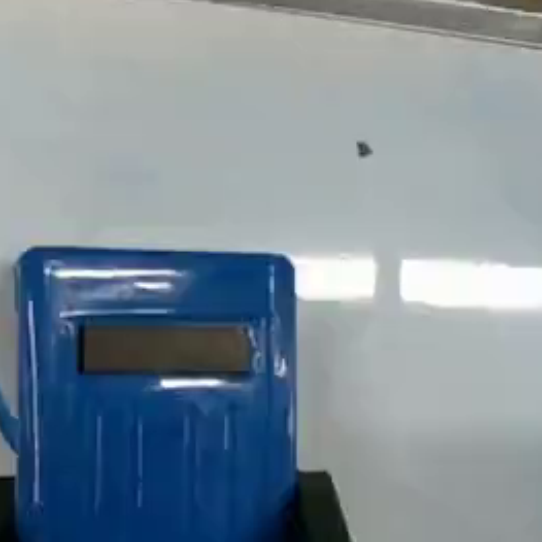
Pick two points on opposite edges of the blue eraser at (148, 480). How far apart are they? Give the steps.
Physical span ≈ 4.7 cm
Endpoints: (17, 480), (295, 480)
Span in the image = 295 − 17 = 278 px
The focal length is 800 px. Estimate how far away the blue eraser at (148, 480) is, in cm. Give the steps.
Depth = focal length × physical span ÷ span in the image = 800 × 4.7 ÷ 278 = 13.5 cm
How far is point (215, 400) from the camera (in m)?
0.137
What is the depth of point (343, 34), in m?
0.192
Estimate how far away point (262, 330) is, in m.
0.140
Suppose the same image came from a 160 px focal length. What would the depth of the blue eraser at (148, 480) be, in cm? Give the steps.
Depth = focal length × physical span ÷ span in the image = 160 × 4.7 ÷ 278 = 2.7 cm
